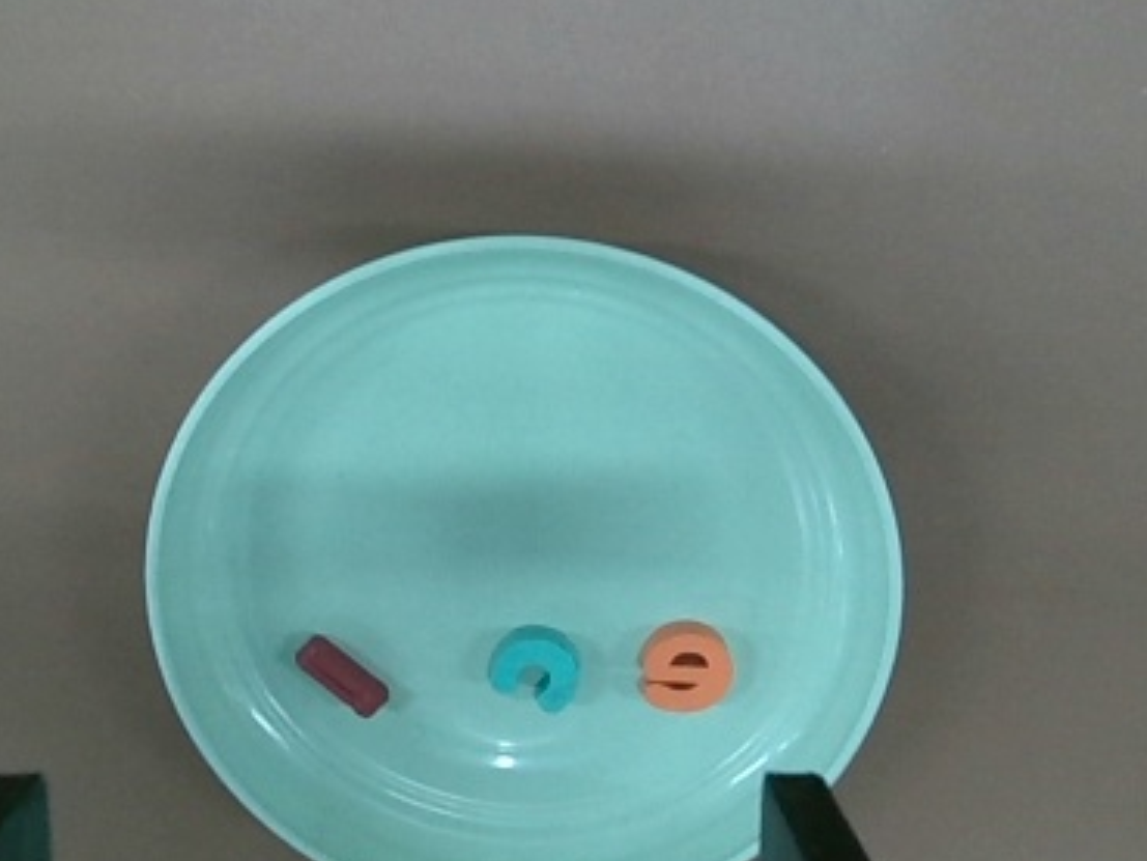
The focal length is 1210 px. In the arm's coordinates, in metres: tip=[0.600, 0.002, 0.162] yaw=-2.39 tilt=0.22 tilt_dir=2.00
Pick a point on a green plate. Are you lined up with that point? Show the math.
Green plate: pixel (492, 436)
Spot straight below the gripper: (488, 394)
Error right in the picture ≈ 0.000 m
Error up in the picture ≈ -0.011 m
Picture right, in the arm's axes = (cos(yaw), sin(yaw)) = (cos(-2.39), sin(-2.39)) = (-0.731, -0.683)
Picture up, in the arm's axes = (-sin(yaw), cos(yaw)) = (0.683, -0.731)
Move = error right * picture right + error up * picture up = 0.000 * (-0.731, -0.683) + (-0.011) * (0.683, -0.731) = (-0.008, 0.008) m
New position = tip + move = (0.600, 0.002) + (-0.008, 0.008) = (0.592, 0.010) m
Length of the move = sqrt((-0.008)^2 + 0.008^2) = 0.011 m
Lined up (within 0.02 m)? 0.011 < 0.02, so yes
